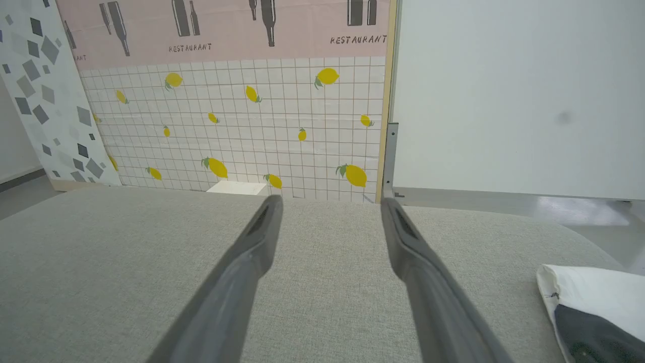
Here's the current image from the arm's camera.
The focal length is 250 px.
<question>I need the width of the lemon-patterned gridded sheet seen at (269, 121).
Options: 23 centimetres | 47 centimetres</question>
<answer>47 centimetres</answer>
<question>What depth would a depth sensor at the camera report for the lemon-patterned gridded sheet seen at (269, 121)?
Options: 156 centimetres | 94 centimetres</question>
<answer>94 centimetres</answer>
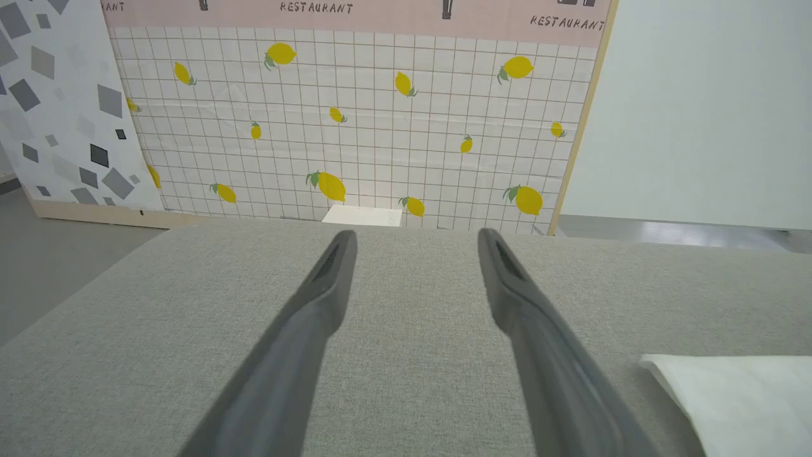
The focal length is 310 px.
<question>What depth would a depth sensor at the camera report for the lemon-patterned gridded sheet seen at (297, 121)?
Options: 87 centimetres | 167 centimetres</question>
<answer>87 centimetres</answer>
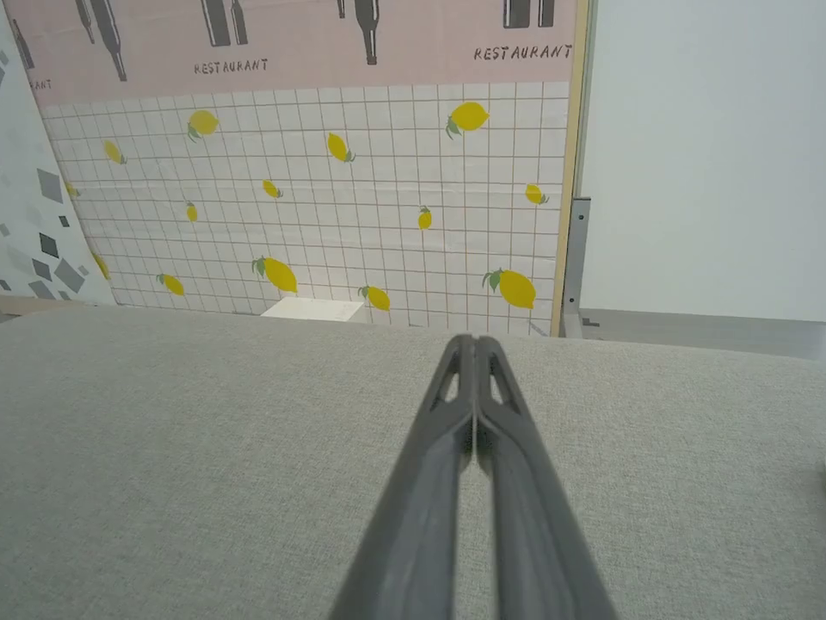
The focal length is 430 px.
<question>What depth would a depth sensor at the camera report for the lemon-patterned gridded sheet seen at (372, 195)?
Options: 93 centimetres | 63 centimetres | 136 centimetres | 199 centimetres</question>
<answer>93 centimetres</answer>
